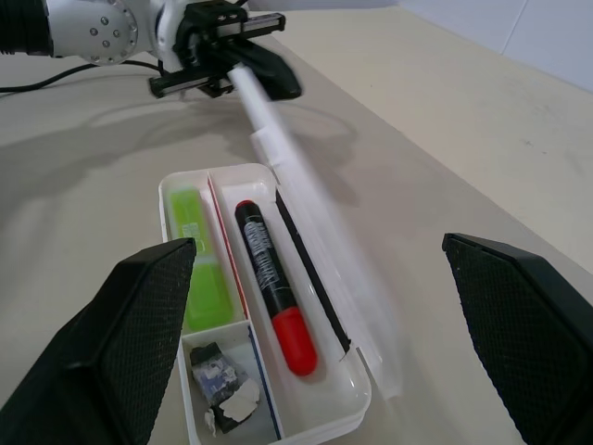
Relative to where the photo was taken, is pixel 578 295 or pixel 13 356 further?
pixel 13 356

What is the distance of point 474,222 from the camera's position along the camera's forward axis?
1.004ft

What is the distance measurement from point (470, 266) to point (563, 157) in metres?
0.415

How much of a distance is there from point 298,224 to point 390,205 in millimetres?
92

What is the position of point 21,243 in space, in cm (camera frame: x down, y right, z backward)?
(1.5, -18.3, -24.6)

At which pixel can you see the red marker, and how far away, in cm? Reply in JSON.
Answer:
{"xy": [273, 297], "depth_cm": 22.2}

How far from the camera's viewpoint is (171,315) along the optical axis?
8.3 centimetres

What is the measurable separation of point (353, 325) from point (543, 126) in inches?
16.04

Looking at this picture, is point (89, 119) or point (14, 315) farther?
point (89, 119)

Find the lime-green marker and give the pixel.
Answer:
(195, 255)

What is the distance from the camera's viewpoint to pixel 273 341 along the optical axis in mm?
215

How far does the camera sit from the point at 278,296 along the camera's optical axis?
0.221m

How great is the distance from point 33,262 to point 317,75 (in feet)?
1.321

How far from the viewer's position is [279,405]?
0.620 ft

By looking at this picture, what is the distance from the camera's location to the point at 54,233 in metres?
0.255

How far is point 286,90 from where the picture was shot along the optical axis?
0.266m

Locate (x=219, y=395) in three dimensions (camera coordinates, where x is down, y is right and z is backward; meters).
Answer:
(0.084, -0.035, -0.175)

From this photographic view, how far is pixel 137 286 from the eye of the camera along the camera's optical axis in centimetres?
6.8
